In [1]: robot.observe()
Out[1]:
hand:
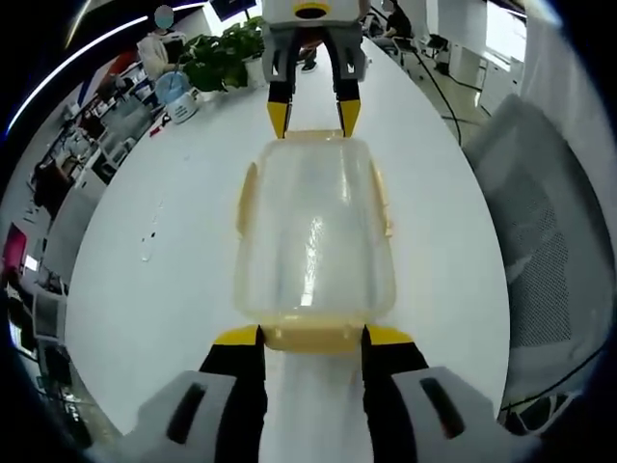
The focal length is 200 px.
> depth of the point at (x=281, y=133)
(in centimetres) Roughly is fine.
~19 centimetres.
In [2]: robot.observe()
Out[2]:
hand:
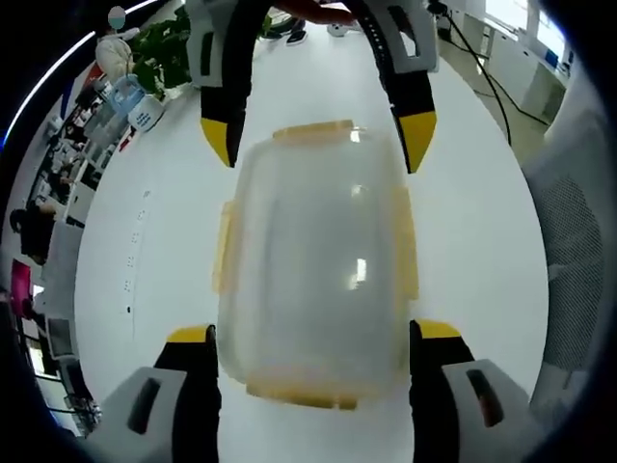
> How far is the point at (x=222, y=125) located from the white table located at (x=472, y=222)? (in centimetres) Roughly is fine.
~23 centimetres.
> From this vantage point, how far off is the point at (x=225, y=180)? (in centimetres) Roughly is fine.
~24 centimetres.
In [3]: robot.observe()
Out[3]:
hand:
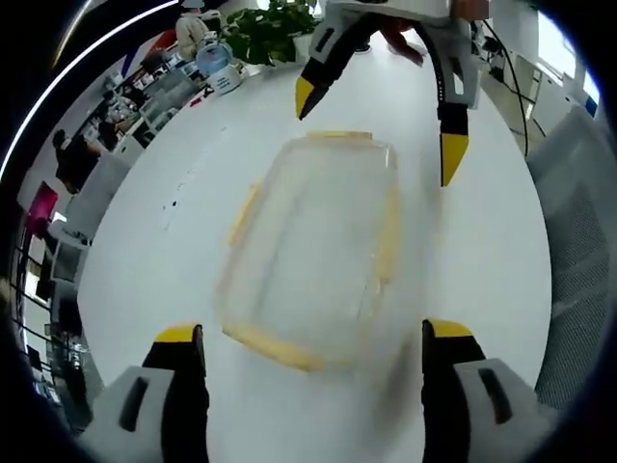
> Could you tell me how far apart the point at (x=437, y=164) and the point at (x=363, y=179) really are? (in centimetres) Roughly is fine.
~10 centimetres.
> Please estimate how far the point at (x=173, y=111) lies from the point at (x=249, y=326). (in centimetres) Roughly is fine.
~184 centimetres.
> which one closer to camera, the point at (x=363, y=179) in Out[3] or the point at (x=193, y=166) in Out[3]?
The point at (x=363, y=179) in Out[3].
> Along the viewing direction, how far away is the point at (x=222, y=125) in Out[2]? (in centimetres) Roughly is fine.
~11 centimetres.
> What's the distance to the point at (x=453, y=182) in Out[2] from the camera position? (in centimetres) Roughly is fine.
~17 centimetres.
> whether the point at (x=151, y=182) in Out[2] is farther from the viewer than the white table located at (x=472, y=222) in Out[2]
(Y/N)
Y.
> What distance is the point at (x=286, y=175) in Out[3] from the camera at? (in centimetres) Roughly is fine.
~26 centimetres.
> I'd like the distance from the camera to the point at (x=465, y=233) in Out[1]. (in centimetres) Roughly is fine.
~22 centimetres.
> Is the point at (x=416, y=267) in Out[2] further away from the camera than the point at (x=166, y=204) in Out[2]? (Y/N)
N.
